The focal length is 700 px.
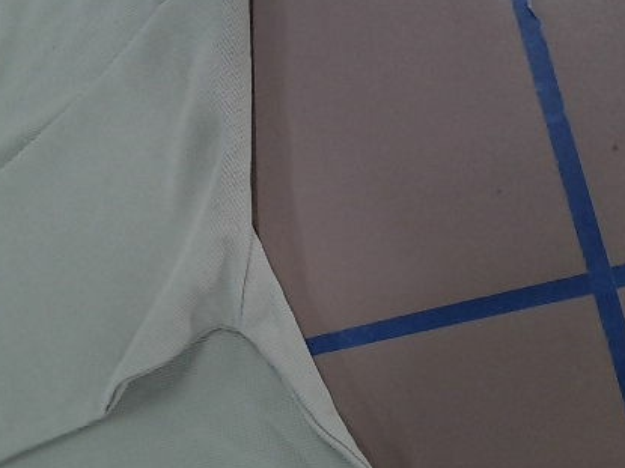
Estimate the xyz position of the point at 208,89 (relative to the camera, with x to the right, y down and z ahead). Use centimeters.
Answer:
(-5.7, -8.0, 38.5)

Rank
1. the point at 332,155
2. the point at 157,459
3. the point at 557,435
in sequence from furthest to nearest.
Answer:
the point at 157,459, the point at 332,155, the point at 557,435

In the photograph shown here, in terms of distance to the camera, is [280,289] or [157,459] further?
[157,459]

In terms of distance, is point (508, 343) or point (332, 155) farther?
point (332, 155)

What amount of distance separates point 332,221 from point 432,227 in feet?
0.173

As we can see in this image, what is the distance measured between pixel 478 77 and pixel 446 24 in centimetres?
3.1

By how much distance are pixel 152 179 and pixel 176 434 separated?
143 millimetres

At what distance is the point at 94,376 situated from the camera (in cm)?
40.3

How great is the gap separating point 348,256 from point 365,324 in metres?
0.036

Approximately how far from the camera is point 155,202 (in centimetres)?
39.5

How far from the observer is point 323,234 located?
0.363 meters

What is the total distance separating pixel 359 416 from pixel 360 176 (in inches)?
4.81

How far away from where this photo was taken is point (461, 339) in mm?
338

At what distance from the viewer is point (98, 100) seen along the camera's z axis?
41.1 cm

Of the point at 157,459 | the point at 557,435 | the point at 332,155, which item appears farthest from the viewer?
the point at 157,459

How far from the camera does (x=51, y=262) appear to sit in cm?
41.6

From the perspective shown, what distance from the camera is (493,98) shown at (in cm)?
33.5

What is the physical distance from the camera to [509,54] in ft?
1.093

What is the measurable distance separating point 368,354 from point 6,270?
0.231 m

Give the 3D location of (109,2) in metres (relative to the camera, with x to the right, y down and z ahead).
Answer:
(-0.120, -0.137, 0.413)

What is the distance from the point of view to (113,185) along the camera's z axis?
1.327 feet

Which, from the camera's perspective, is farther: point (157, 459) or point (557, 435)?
point (157, 459)

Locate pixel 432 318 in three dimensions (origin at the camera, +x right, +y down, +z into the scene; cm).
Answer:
(5.9, 4.2, 34.2)
